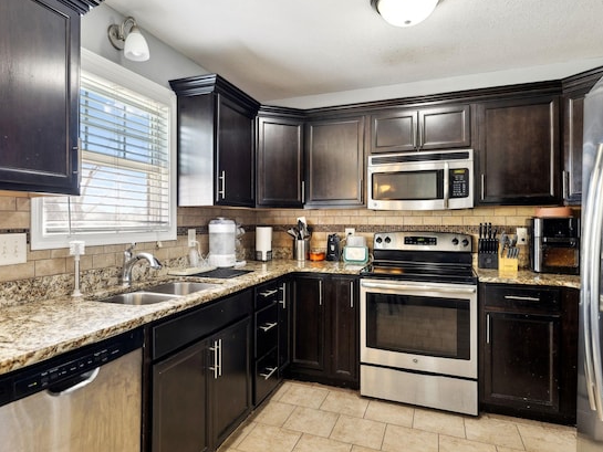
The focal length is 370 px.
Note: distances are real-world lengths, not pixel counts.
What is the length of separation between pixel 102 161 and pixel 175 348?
1.14 m

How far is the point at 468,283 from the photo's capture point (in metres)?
2.59

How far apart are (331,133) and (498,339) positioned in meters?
2.04

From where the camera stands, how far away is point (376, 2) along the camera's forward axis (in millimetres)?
2072

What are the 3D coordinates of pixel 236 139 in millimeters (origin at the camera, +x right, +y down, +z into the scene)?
(-509, -667, 2859)

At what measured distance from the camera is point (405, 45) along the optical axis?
265 cm

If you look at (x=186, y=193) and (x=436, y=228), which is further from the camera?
(x=436, y=228)

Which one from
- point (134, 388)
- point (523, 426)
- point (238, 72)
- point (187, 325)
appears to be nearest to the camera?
point (134, 388)

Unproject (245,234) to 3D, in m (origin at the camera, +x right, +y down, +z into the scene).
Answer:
(-0.55, 0.09, 3.56)

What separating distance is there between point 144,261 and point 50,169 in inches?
40.7

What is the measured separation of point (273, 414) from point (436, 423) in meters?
1.07

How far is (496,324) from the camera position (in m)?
2.57

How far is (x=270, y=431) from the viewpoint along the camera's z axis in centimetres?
231

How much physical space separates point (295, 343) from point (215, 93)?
200 cm

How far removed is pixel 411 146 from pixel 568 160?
3.45 ft

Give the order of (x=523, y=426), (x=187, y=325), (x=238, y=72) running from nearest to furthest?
(x=187, y=325) → (x=523, y=426) → (x=238, y=72)

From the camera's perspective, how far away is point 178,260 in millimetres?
2661

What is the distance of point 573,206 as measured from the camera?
2715 mm

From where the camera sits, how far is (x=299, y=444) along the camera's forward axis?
7.18ft

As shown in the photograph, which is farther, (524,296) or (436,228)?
(436,228)

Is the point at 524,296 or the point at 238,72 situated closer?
the point at 524,296

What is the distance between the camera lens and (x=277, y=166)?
10.7 feet

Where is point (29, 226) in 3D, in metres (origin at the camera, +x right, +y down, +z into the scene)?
(-1.24, 0.00, 1.63)
